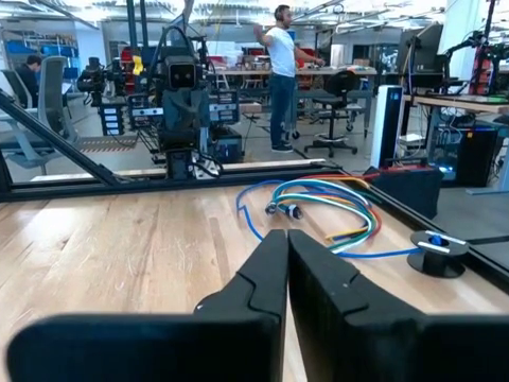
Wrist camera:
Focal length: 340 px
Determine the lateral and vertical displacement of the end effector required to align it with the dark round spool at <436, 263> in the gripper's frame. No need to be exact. 9 inches to the right / 7 inches down.
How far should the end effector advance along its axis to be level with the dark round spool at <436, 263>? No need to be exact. 11 inches.
